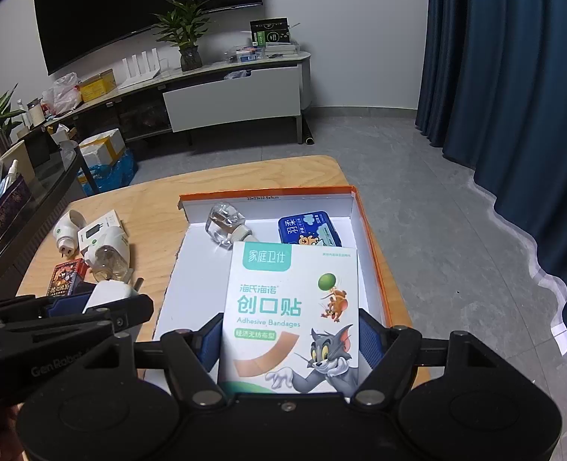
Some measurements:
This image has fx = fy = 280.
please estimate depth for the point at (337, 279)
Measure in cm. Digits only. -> 13.2
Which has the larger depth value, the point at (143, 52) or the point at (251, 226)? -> point at (143, 52)
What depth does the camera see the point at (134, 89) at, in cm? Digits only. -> 110.6
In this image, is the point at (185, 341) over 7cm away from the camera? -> Yes.
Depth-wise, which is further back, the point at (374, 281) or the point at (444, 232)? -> point at (444, 232)
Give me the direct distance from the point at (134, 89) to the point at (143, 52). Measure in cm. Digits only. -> 31.5
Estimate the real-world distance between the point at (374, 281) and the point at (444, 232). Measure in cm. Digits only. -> 79.2
